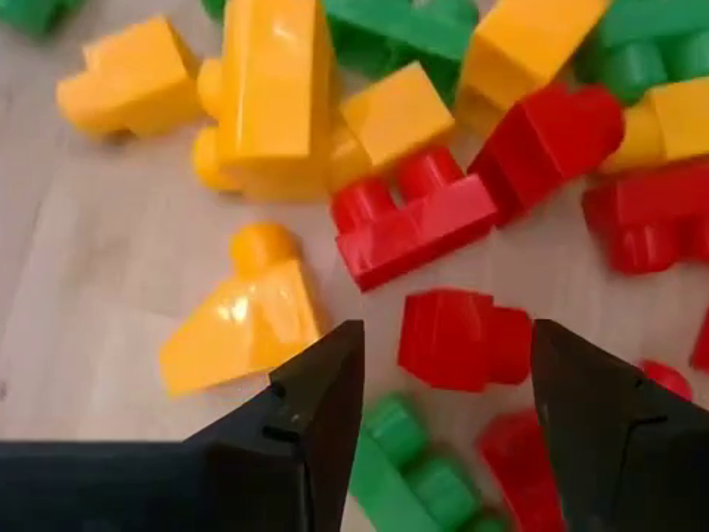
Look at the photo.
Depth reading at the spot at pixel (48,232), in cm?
22.8 cm
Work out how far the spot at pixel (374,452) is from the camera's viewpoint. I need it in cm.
17.3 cm
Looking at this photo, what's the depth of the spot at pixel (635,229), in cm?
18.1 cm
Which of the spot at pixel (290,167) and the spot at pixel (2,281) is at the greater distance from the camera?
the spot at pixel (2,281)
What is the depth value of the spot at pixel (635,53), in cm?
18.8 cm
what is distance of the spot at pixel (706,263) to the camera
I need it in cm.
20.2 cm
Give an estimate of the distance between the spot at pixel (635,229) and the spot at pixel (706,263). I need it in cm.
5.3 cm
